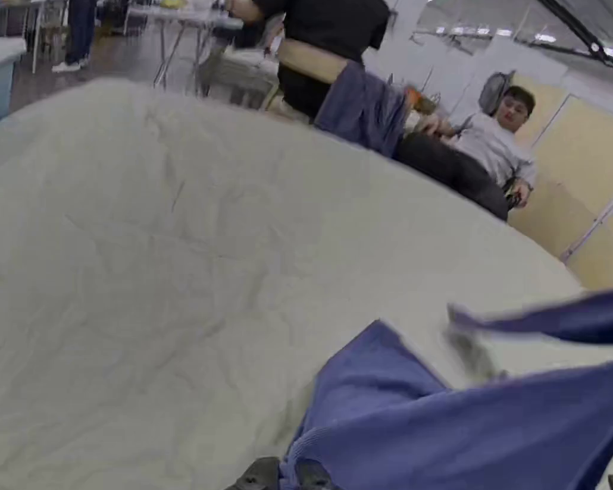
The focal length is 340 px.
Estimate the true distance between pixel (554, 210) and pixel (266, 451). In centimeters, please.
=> Pixel (266, 451) lies at a distance from pixel (554, 210) of about 235.9cm.
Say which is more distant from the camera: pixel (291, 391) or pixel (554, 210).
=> Of the two, pixel (291, 391) and pixel (554, 210), the farther is pixel (554, 210).
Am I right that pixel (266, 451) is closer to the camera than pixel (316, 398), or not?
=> Yes.
